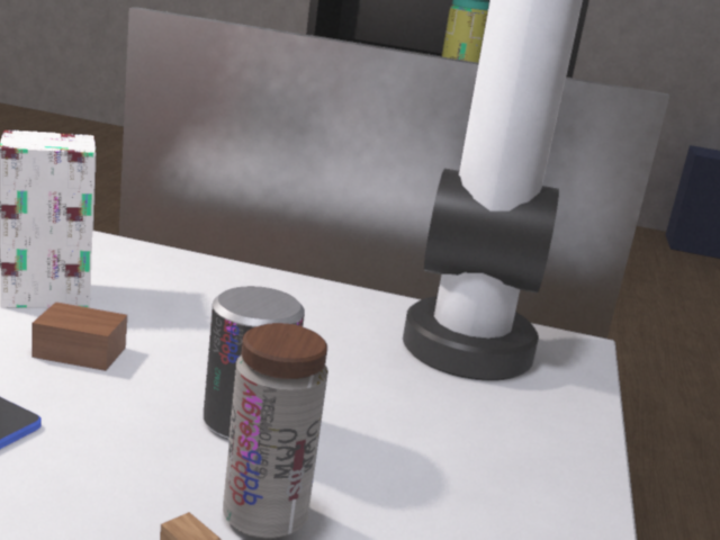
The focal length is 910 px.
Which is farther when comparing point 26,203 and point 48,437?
point 26,203

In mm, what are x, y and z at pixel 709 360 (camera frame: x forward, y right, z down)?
(2728, 1039, 270)

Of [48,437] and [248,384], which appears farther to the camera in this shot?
[48,437]

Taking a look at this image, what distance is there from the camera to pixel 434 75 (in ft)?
3.723

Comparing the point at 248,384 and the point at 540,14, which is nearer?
the point at 248,384

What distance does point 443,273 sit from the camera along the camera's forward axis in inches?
35.86

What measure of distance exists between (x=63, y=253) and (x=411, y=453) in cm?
40.1

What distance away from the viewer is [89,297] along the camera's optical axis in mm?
919

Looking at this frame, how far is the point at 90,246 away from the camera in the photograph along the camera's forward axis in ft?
2.953

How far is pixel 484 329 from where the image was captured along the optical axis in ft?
2.965

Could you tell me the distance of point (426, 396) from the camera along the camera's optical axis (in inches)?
33.42

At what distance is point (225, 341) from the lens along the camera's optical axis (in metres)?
0.702

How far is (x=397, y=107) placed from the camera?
115.7 cm

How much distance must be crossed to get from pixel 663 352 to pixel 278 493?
2.339 m

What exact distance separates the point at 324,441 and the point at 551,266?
1.744ft

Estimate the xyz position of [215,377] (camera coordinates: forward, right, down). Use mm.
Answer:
(719, -114, 85)

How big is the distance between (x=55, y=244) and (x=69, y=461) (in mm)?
285
